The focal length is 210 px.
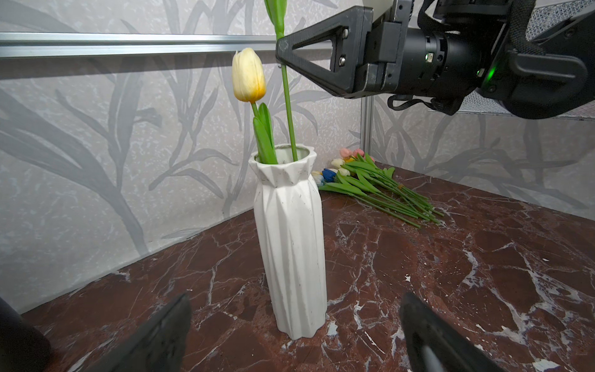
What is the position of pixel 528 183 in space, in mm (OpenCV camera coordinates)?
(593, -6, 549)

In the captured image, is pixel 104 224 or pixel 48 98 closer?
pixel 48 98

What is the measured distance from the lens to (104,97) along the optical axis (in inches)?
15.42

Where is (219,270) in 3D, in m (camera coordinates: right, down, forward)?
(-0.155, 0.157, 0.417)

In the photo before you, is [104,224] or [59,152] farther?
[104,224]

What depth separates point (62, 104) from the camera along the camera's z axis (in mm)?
362

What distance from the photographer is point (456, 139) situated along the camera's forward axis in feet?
2.12

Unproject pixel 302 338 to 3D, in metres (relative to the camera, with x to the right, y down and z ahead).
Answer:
(0.007, 0.200, 0.299)

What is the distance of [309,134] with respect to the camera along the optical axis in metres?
0.72

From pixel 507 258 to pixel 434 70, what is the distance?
1.240 ft

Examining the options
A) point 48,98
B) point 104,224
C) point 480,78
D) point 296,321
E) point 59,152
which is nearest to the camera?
point 480,78

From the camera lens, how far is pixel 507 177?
579mm

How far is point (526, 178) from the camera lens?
55.1 cm

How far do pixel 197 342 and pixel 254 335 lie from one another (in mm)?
84

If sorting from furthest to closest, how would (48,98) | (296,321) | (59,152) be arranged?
(59,152), (48,98), (296,321)

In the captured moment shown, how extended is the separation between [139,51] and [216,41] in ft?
0.48

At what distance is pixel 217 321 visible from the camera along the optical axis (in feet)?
1.08

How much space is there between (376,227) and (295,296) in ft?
0.97

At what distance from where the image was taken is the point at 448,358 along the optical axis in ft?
0.21

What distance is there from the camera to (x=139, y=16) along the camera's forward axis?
0.39 meters

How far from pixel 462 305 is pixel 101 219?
2.216 ft

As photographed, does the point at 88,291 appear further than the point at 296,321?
Yes

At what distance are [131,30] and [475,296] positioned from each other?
72.8 centimetres
